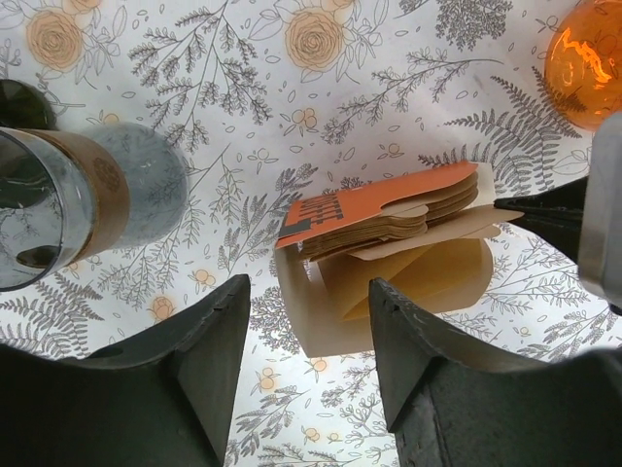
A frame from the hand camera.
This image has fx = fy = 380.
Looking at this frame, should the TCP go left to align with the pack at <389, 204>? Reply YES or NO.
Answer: NO.
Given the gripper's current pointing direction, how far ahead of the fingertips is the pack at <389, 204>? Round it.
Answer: 5 centimetres along the approach axis.
